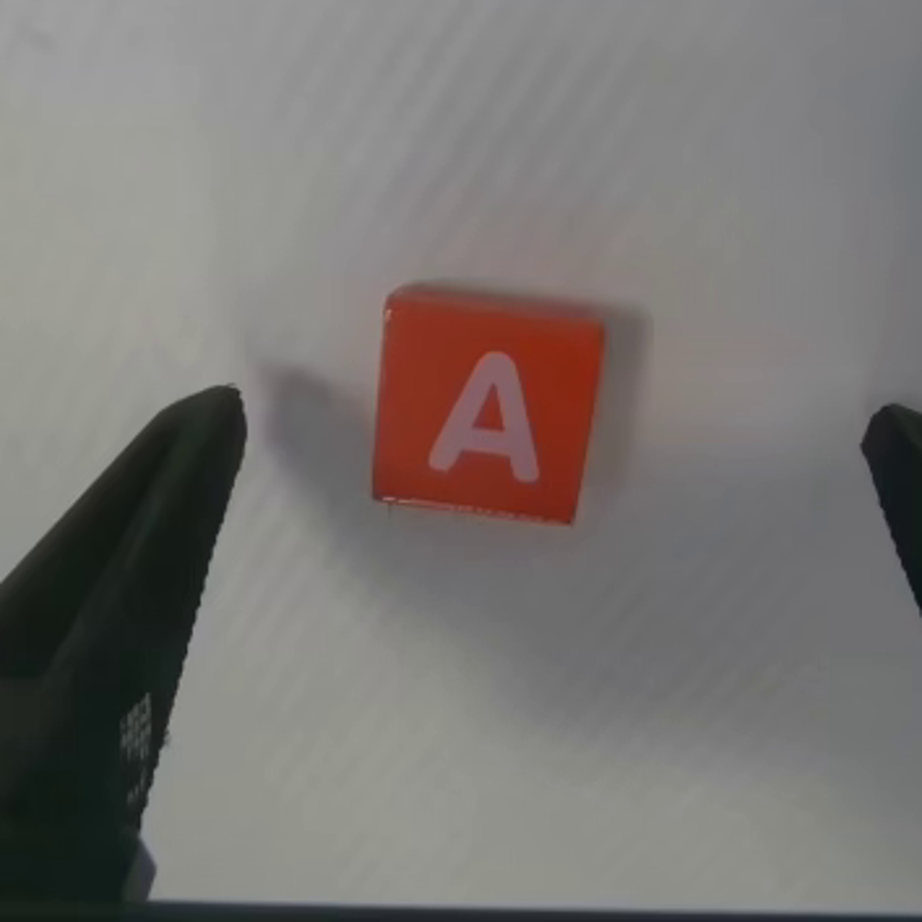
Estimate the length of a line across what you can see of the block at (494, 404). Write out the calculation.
Actual size ≈ 2.9 cm
Endpoints: (380, 390), (592, 417)
Apparent size = √((592 − 380)² + (417 − 390)²) = 214 px
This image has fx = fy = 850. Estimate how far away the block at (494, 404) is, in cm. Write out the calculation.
Depth = focal length × actual size / apparent size = 850 × 2.9 / 214 = 11.5 cm
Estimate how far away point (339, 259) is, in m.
0.127
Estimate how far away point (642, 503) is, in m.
0.136
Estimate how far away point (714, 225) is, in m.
0.123
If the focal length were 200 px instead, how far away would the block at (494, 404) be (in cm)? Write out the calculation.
Depth = focal length × actual size / apparent size = 200 × 2.9 / 214 = 2.7 cm
